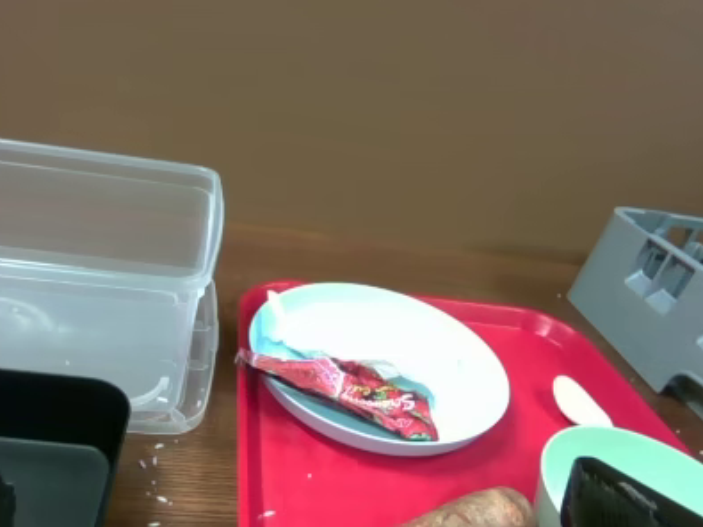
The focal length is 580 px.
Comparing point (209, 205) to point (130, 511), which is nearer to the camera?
point (130, 511)

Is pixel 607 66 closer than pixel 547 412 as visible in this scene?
No

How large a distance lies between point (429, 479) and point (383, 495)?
3.4 cm

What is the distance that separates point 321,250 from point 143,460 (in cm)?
32.4

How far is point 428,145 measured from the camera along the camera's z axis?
0.62 m

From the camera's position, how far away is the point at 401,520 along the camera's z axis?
309 millimetres

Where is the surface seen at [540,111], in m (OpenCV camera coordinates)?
(0.192, -0.157, 0.627)

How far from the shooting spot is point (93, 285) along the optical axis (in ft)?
0.88

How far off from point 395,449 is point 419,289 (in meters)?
0.24

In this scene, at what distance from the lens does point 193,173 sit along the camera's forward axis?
423 millimetres

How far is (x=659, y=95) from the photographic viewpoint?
0.65 meters

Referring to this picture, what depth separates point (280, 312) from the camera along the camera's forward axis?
1.419 feet

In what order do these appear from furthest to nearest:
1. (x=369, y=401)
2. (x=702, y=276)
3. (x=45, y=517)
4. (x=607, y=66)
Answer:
(x=607, y=66) > (x=702, y=276) > (x=369, y=401) > (x=45, y=517)

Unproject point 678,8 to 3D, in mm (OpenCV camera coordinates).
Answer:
(318, -250, 609)

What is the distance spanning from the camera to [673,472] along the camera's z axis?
34.0cm

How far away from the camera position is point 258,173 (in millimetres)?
597

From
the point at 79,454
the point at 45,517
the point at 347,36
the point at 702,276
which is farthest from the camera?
the point at 347,36

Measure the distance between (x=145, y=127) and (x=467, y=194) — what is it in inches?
13.66

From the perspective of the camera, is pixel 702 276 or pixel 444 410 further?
pixel 702 276

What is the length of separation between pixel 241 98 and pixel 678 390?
45.6 cm

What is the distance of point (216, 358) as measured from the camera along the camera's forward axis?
396 millimetres

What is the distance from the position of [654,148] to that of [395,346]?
0.41 metres

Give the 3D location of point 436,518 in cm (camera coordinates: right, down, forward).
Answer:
(4.1, 12.5, 28.4)
